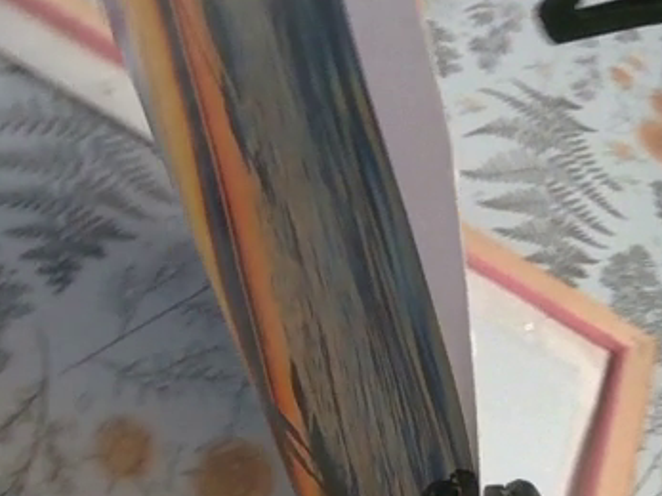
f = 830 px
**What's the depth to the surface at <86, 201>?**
351 mm

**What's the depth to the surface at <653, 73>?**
548 mm

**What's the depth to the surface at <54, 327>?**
316 mm

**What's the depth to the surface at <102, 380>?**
310 mm

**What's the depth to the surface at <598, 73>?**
525 mm

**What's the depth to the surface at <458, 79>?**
473 mm

